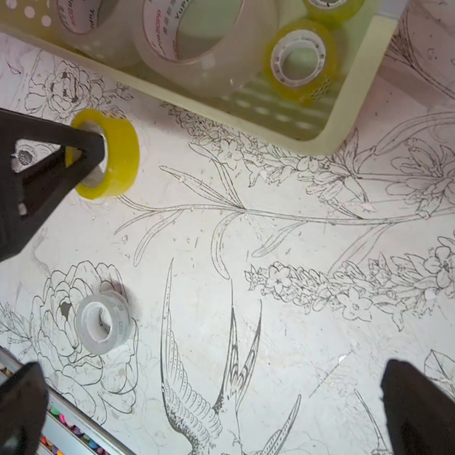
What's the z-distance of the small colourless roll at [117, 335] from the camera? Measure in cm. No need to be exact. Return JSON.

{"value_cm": 29}

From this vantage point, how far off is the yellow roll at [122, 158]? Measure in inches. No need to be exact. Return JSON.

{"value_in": 8}

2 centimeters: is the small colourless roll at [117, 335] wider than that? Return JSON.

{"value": true}

